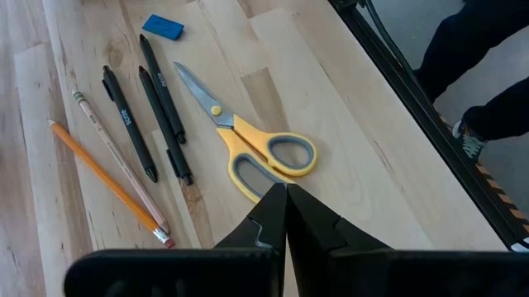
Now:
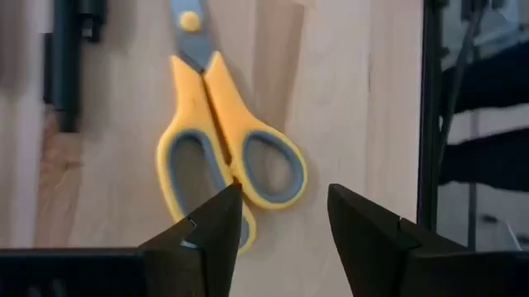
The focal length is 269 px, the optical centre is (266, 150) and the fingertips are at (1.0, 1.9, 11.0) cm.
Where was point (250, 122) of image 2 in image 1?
[266, 136]
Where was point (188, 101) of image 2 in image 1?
[232, 143]
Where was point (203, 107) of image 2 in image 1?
[240, 142]
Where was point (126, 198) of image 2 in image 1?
[227, 202]
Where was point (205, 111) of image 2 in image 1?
[242, 143]
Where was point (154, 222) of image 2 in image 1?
[245, 208]
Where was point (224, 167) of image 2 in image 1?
[265, 164]
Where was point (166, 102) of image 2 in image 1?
[223, 149]
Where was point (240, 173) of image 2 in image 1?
[275, 163]
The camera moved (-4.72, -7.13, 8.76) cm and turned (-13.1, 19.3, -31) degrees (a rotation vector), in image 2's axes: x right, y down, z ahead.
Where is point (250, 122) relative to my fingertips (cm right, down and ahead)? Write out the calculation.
Match in image 1: (266, 136)
Lens distortion: small
Without the rotation = (266, 136) rotated by (13.1, -19.3, 31) degrees = (200, 49)
Shift in y = 49 - 122 = -73 px
Pixels from centre = 49 - 150 = -101 px
Depth = (focal length · move down - pixels from centre · move ahead) / shift = (269 · (-7.13) - (-101) · 8.76) / (-73) = (-1917.97 - (-884.76)) / (-73) = -1033.21 / (-73) = 14.2 cm
Right of the camera = (x - centre x) · depth / focal length = (250 - 266) · 14.2 / 269 = -0.8 cm
Down from the camera = (y - centre y) · depth / focal length = (122 - 150) · 14.2 / 269 = -1.5 cm
From the fingertips = (right, down, depth) - fingertips = (-0.8, -1.5, 14.2) - (1.0, 1.9, 11.0) = (-1.8, -3.4, 3.2) cm
Between the fingers? no
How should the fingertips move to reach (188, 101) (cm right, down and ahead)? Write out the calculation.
Match in image 1: (232, 143)
Lens distortion: small
Without the rotation = (232, 143) rotated by (13.1, -19.3, 31) degrees = (161, 33)
Shift in y = 33 - 101 = -68 px
Pixels from centre = 33 - 150 = -117 px
Depth = (focal length · move down - pixels from centre · move ahead) / shift = (269 · (-7.13) - (-117) · 8.76) / (-68) = (-1917.97 - (-1024.92)) / (-68) = -893.05 / (-68) = 13.1 cm
Right of the camera = (x - centre x) · depth / focal length = (188 - 266) · 13.1 / 269 = -3.8 cm
Down from the camera = (y - centre y) · depth / focal length = (101 - 150) · 13.1 / 269 = -2.4 cm
From the fingertips = (right, down, depth) - fingertips = (-3.8, -2.4, 13.1) - (1.0, 1.9, 11.0) = (-4.8, -4.3, 2.1) cm
Between the fingers? no
